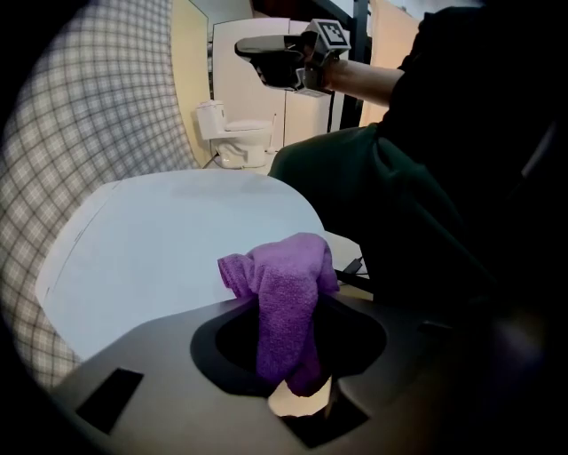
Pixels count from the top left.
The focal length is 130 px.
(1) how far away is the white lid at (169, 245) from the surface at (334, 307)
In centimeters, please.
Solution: 18.1 cm
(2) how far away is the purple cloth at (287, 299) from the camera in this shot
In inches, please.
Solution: 3.0 in or so.
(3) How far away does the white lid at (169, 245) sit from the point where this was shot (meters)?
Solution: Its depth is about 0.131 m.
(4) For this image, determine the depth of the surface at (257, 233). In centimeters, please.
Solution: Maybe 15.5 cm.
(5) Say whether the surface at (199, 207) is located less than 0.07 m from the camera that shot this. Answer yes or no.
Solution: no
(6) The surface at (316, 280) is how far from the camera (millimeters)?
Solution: Maybe 92 mm.
